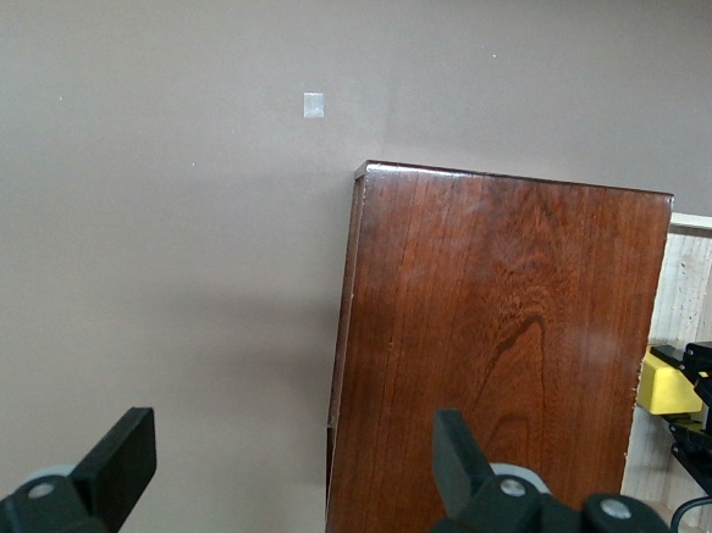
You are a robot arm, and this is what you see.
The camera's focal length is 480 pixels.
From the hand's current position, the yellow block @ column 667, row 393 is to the right.
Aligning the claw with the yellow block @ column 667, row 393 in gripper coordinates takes 13.0 in to the right and 3.9 in down.
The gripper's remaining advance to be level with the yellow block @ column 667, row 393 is 10.5 in.
